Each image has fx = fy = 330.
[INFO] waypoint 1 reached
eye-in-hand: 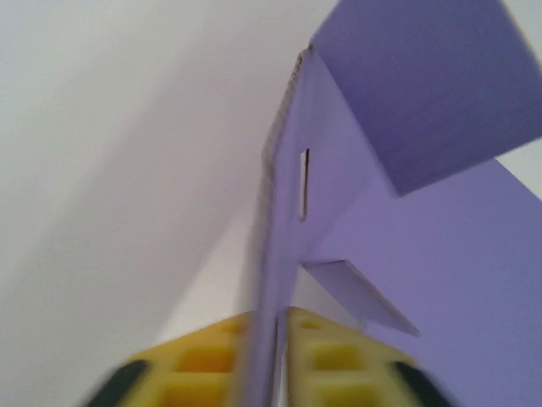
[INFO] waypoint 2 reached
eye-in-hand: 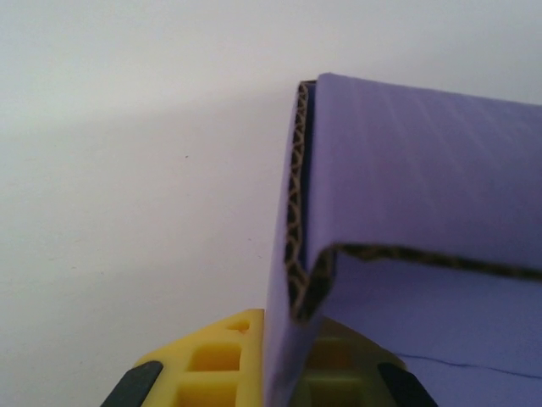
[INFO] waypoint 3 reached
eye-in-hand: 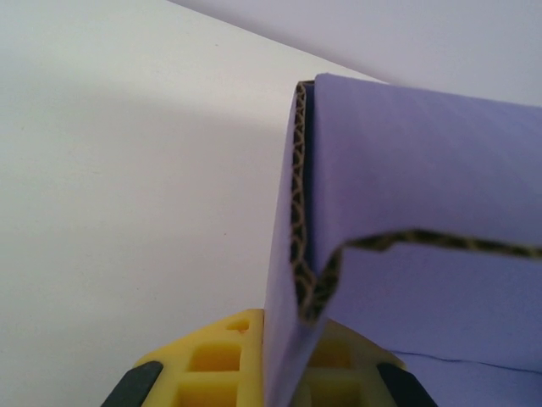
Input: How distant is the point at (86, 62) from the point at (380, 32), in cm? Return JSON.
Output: {"value_cm": 32.4}
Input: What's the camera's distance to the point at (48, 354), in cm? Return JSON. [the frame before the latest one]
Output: {"value_cm": 11.8}
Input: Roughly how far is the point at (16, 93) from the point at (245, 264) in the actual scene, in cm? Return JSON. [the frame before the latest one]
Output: {"value_cm": 16.4}
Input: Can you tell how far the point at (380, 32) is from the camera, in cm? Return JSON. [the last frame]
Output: {"value_cm": 39.6}
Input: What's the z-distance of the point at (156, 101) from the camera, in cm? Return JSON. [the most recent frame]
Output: {"value_cm": 28.4}
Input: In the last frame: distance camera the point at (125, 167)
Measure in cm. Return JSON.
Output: {"value_cm": 23.9}
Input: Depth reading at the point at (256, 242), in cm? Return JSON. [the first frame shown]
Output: {"value_cm": 24.1}
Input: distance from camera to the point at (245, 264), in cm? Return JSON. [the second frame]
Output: {"value_cm": 13.8}
